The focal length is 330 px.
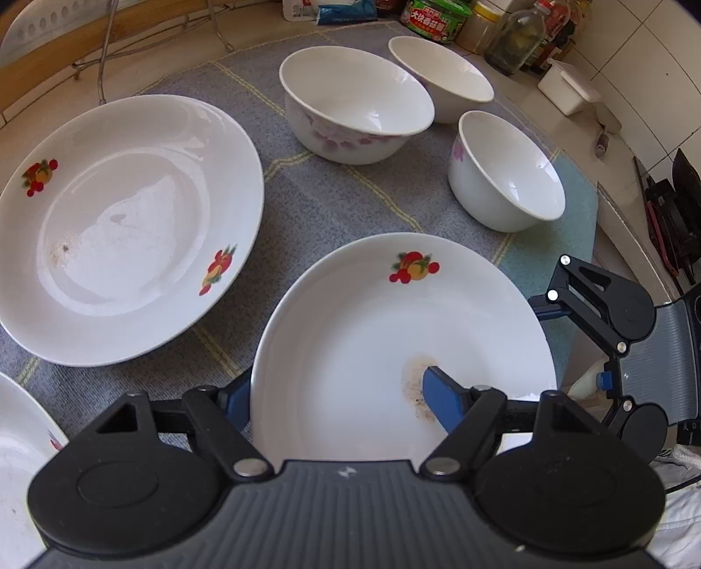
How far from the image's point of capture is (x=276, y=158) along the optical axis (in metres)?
0.208

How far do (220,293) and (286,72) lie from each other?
0.156m

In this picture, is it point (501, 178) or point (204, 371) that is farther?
point (501, 178)

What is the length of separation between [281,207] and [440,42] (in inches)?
17.42

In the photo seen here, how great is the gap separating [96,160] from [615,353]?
0.374 meters

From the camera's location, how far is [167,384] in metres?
0.142

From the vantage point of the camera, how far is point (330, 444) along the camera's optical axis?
142 millimetres

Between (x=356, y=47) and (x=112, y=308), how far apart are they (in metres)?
0.373

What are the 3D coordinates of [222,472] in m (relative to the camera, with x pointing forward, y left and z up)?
(0.059, 0.027, -0.039)

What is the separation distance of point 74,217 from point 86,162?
4.3 centimetres

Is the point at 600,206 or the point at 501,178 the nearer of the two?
the point at 501,178

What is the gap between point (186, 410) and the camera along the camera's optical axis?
0.083 meters

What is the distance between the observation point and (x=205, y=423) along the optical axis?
0.250ft

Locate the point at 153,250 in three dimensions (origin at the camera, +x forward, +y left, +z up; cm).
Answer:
(16.4, 11.2, 2.5)

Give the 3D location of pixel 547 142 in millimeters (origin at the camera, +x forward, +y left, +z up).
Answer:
(362, -285, 215)

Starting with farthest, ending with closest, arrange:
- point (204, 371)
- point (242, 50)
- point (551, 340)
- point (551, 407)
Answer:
point (242, 50) → point (551, 340) → point (204, 371) → point (551, 407)

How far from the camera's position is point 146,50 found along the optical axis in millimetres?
225

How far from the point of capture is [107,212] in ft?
0.528

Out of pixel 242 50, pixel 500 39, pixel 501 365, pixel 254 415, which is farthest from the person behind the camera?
pixel 500 39

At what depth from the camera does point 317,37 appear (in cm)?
29.9

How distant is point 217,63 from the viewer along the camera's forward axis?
0.782ft

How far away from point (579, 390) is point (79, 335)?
13.14 inches

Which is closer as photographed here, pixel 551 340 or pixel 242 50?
pixel 551 340
